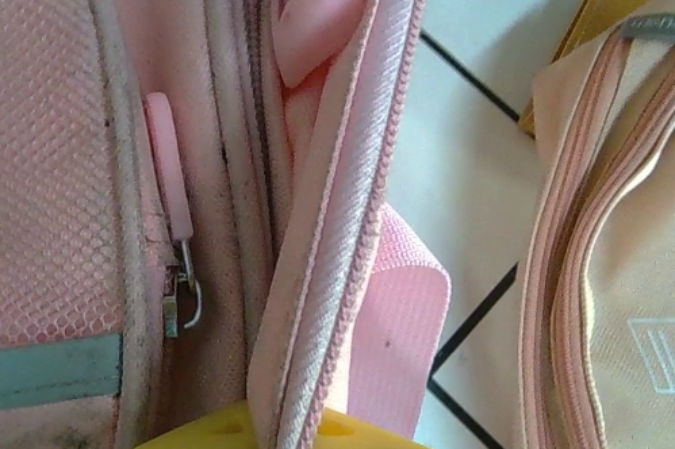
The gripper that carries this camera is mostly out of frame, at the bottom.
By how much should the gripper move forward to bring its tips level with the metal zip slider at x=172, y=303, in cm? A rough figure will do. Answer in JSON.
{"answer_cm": 2}

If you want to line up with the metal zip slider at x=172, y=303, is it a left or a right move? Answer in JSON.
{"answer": "left"}

